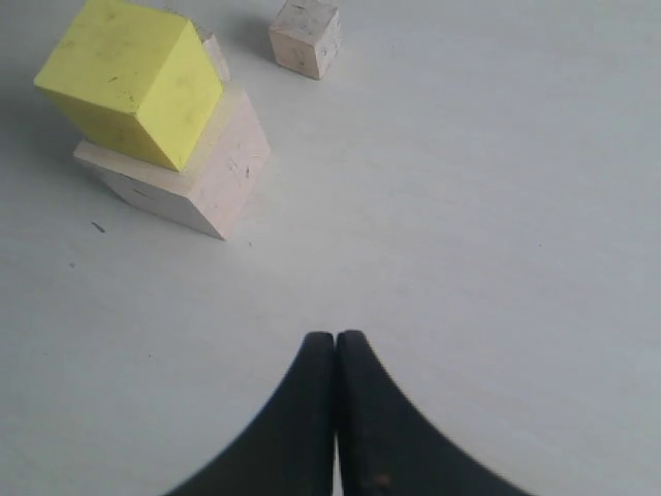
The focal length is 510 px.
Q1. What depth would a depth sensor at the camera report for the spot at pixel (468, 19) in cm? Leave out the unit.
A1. 41.5

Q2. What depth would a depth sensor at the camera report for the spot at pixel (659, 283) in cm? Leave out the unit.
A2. 32.7

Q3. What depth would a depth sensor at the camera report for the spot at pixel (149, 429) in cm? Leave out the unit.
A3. 32.5

